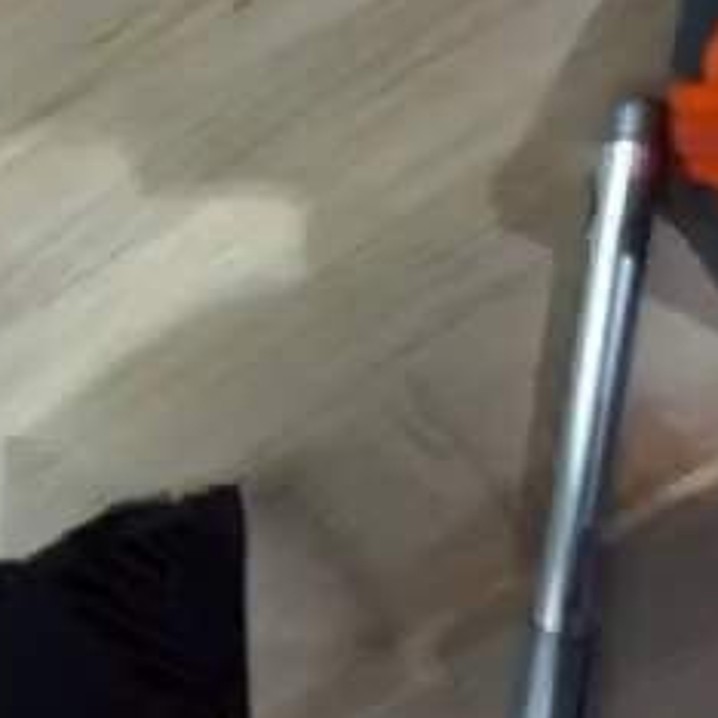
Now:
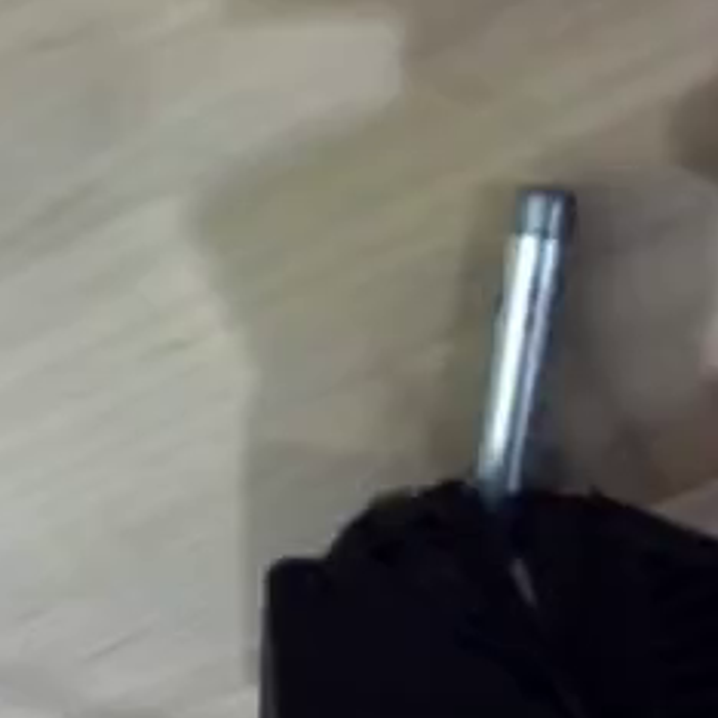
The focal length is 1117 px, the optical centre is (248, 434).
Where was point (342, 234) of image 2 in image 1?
[197, 332]
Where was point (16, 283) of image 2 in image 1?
out of view
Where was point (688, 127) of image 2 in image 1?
[504, 195]
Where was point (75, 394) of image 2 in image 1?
out of view
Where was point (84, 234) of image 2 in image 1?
out of view
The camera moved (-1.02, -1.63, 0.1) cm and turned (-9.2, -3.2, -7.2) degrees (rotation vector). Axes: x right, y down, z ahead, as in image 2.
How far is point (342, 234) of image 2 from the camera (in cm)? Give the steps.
Same point in image 1: (197, 332)
Lens distortion: small
With the camera's turn undone = (197, 332) rotated by (9.2, 3.2, 7.2) degrees = (284, 146)
Shift in y = 146 - 234 = -88 px
Pixels from centre = 146 - 434 = -288 px
Depth = (focal length * move down - pixels from centre * move ahead) / shift = (1117 * (-1.63) - (-288) * 0.1) / (-88) = (-1820.71 - (-28.8)) / (-88) = -1791.91 / (-88) = 20.4 cm
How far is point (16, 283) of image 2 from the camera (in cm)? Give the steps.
Same point in image 1: out of view, so can't triangulate
Depth by eye ≈ 20.9 cm
